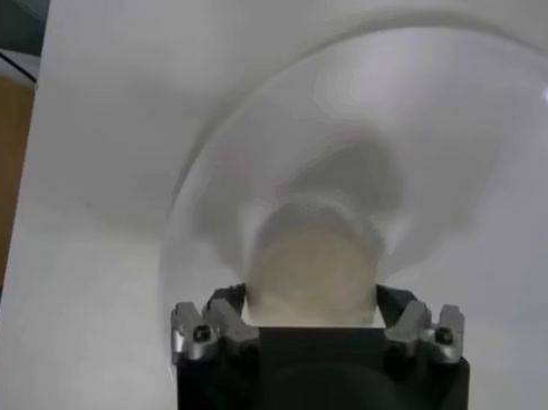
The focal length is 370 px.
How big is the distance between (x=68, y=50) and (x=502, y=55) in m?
0.27

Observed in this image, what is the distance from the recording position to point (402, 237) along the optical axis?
9.34 inches

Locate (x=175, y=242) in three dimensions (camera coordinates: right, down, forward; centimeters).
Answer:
(-5.9, 2.2, 22.5)

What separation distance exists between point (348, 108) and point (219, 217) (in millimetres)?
104

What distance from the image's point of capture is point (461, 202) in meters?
0.23

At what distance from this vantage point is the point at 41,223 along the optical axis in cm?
24.8

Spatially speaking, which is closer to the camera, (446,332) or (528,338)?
(446,332)

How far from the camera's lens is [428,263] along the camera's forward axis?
23.8cm

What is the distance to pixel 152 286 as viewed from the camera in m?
0.25

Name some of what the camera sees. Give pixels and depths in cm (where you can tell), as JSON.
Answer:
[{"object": "baozi", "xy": [309, 267]}, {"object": "plate", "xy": [469, 167], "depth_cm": 23.1}]

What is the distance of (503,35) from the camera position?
234 millimetres

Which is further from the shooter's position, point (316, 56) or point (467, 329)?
point (467, 329)

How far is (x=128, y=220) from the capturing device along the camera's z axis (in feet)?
0.81

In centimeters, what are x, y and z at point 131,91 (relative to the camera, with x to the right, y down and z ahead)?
(-9.2, -7.3, 24.4)

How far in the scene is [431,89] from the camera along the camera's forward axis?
22.2cm

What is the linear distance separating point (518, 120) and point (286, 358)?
0.20 meters

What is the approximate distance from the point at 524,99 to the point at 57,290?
32.1 cm
